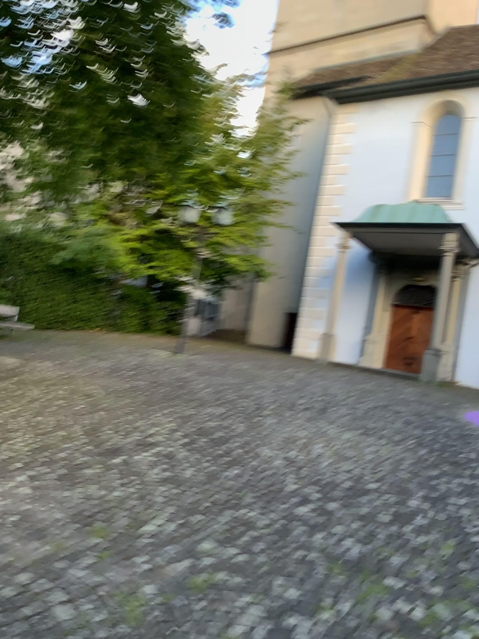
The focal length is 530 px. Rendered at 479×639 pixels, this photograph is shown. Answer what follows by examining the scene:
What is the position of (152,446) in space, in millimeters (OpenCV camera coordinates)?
(-777, 1207, 4762)

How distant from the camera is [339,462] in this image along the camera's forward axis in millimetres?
4902

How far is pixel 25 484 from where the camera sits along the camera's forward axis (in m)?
3.56

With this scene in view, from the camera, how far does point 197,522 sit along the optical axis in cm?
321

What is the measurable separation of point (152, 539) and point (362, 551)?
3.89 ft

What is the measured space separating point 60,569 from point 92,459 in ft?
5.71

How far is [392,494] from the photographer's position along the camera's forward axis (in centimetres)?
410

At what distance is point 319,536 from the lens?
3.16 m

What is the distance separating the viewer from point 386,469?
4.79 m

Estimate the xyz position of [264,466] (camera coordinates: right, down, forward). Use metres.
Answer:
(0.22, 1.32, 4.53)

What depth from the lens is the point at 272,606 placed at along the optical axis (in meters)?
2.38

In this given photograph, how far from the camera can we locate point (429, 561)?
9.75 feet

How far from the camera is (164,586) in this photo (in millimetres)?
2439

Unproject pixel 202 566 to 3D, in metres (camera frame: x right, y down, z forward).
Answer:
(-0.18, 1.28, 2.66)
